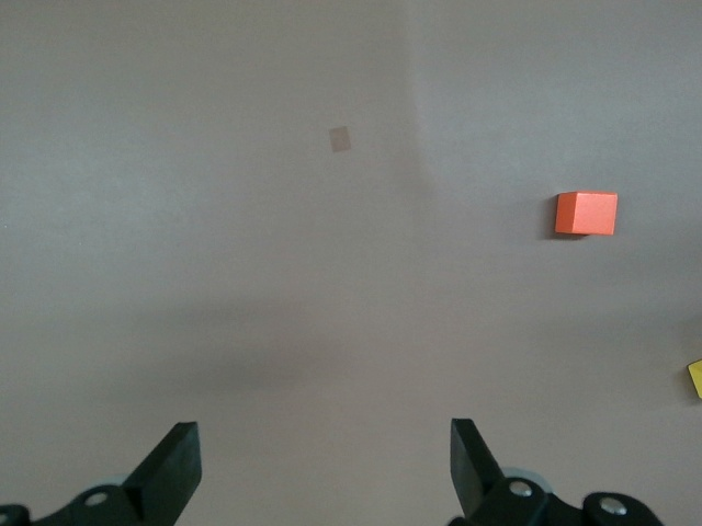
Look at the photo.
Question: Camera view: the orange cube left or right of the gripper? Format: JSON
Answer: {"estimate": "right"}

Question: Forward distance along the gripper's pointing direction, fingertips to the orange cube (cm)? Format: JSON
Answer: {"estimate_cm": 33.7}

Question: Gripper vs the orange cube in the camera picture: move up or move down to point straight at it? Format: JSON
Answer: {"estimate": "up"}

